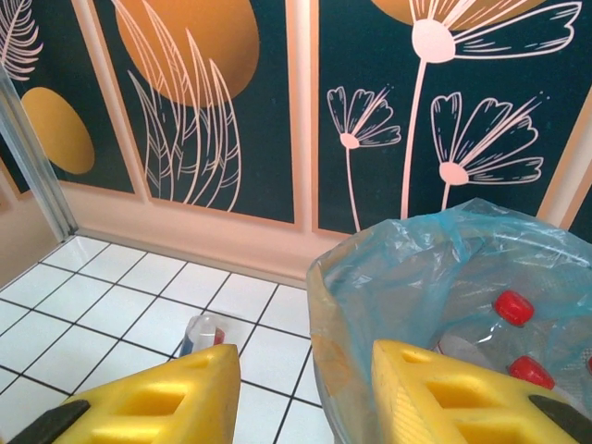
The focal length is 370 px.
The side of the gripper that the light-blue plastic bag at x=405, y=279 is on is the right.
Along where the gripper points, the separation between its tips and the light-blue plastic bag is 193 millimetres.
